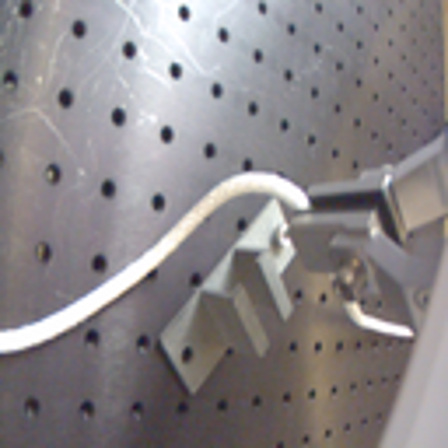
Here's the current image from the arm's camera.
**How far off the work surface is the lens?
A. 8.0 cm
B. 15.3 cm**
B

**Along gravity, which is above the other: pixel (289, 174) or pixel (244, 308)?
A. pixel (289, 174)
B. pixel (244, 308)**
B

